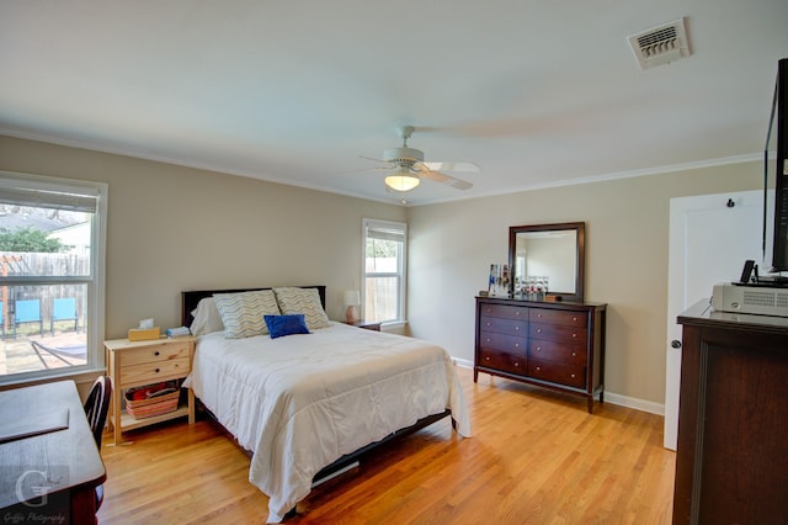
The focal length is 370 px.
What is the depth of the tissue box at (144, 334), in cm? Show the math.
Endpoints: (127, 335), (160, 333)
Actual size: about 28.9 cm
Apparent size = sqrt((160 - 127)^2 + (335 - 333)^2) = 33 px
Depth = focal length * actual size / apparent size = 370 * 28.9 / 33 = 324.0 cm
